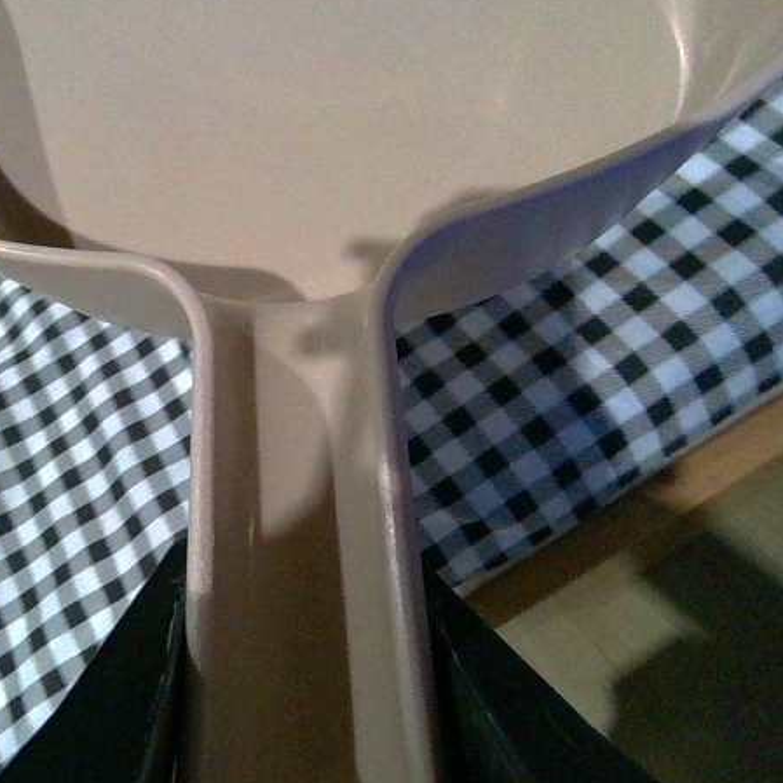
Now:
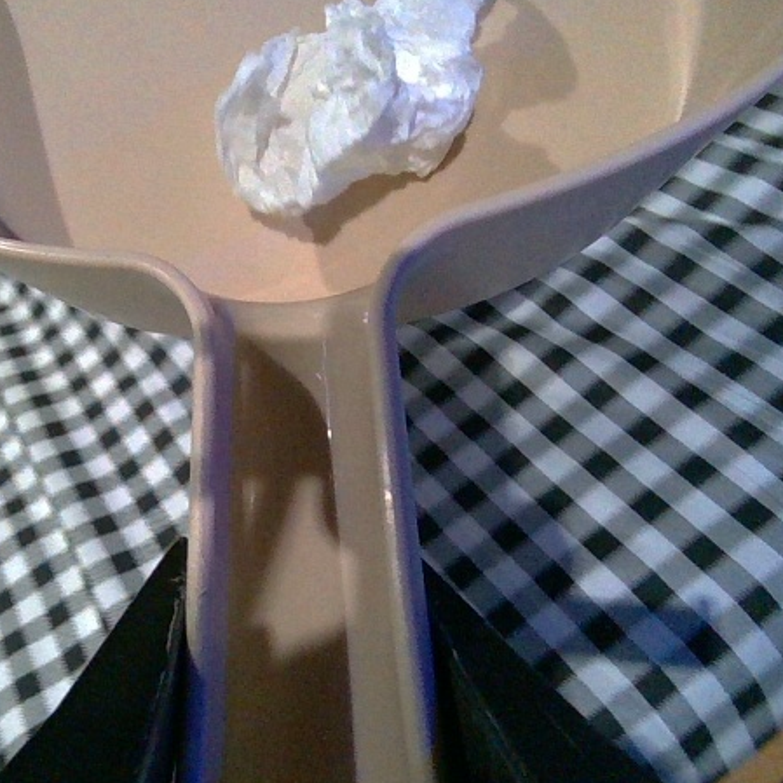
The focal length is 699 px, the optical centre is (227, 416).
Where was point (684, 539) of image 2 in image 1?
[671, 256]
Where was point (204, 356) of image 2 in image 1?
moved
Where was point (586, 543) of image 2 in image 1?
[587, 263]
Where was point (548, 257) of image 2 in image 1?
on the gripper
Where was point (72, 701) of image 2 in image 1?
on the gripper
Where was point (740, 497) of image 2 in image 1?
[726, 220]
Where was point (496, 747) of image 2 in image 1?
on the gripper
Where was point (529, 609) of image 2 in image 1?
[533, 317]
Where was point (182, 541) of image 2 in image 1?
on the gripper
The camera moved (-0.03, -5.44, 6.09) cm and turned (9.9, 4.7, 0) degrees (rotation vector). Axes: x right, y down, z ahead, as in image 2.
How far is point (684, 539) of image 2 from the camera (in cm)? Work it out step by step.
Same point in image 1: (671, 256)
Lens distortion: small
Corrected for the turn = (671, 256) rotated by (-9.9, -4.7, 0) degrees = (585, 384)
Parallax in y = 384 − 539 = -155 px
Pixels from centre = 384 − 416 = -32 px
Depth = (focal length × move down − pixels from centre × move ahead) / parallax = (699 × (-5.44) − (-32) × 6.09) / (-155) = (-3802.56 − (-194.88)) / (-155) = -3607.68 / (-155) = 23.3 cm
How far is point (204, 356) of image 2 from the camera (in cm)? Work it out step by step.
Same point in image 1: it moved, so can't triangulate
Depth by eye ≈ 9.5 cm
